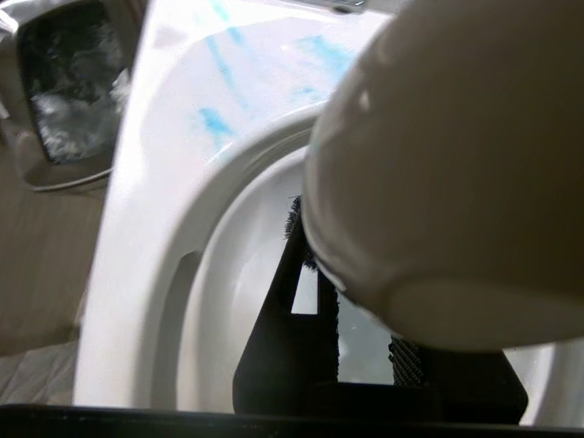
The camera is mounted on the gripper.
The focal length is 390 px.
how far the spot at pixel (179, 216) from the spot at pixel (42, 279)
Use centimeters. Leave out the unit.
53.4
Please tell me the depth of the spot at pixel (38, 147) as seen from the camera. Use centimeters. Leave out the unit.
43.3
Camera-to-spot at pixel (188, 218) range? Use centimeters. Leave out the unit.
26.2
Could you estimate how far the spot at pixel (52, 186) is from the camera? Use centimeters. Leave out the unit.
42.5
